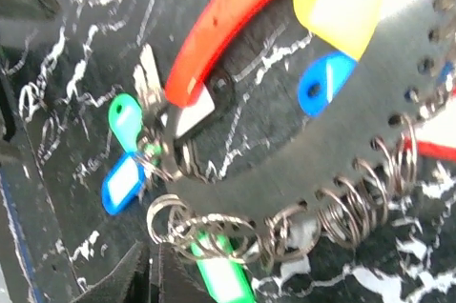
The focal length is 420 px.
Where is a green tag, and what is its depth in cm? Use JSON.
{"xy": [124, 109], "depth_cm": 23.0}
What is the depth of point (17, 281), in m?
0.368
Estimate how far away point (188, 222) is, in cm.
19.0
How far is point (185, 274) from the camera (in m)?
0.108
